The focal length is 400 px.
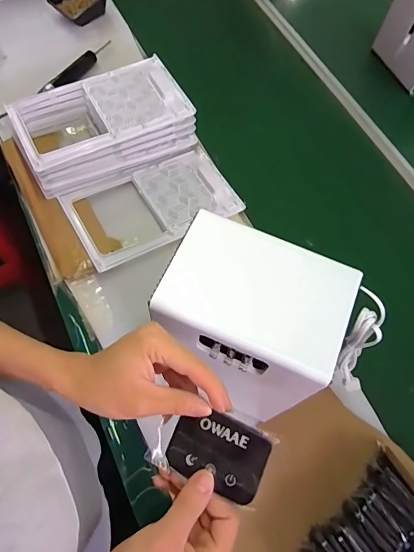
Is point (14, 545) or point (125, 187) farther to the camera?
point (125, 187)

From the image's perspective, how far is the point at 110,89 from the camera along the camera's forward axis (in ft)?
2.87

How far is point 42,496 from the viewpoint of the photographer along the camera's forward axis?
303 mm

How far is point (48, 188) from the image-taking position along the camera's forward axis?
831mm

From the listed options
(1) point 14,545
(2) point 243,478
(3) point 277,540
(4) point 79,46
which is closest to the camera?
(1) point 14,545

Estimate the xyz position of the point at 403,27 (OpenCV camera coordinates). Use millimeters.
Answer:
(534, -675, 1101)

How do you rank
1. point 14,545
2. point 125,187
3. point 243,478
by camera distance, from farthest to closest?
point 125,187
point 243,478
point 14,545

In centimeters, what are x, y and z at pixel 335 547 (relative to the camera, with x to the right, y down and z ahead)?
(18.6, 39.0, 58.2)

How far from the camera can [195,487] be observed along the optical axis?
1.091 ft

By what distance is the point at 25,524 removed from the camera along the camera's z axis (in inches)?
10.74

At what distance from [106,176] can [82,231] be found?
145mm

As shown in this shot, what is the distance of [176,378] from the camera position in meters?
0.38

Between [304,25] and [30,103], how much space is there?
1273mm

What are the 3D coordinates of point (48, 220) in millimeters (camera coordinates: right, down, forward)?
(-327, -115, 836)

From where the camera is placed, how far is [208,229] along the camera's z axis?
46.7 cm

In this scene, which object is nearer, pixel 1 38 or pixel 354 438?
pixel 354 438

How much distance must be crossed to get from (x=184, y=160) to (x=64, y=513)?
789 millimetres

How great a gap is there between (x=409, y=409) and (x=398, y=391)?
0.04m

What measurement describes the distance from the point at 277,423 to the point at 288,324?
0.40 meters

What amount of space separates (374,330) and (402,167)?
69.5cm

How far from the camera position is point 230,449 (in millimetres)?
345

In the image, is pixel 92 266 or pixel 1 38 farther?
pixel 1 38

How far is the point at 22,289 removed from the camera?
4.691ft
